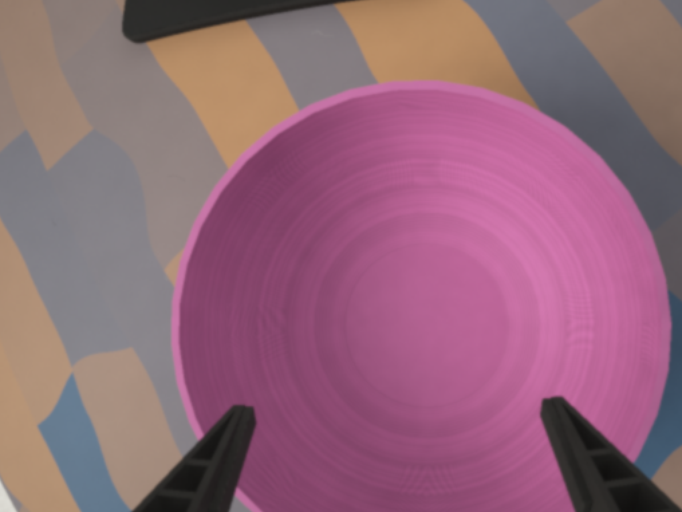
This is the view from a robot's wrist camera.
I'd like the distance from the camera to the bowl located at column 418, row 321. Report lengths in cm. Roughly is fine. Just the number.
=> 21
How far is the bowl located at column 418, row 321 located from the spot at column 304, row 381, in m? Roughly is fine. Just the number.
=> 0.05
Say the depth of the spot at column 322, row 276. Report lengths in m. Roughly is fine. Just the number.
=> 0.22
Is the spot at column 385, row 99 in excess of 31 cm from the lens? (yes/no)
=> No
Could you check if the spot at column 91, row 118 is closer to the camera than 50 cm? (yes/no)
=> Yes
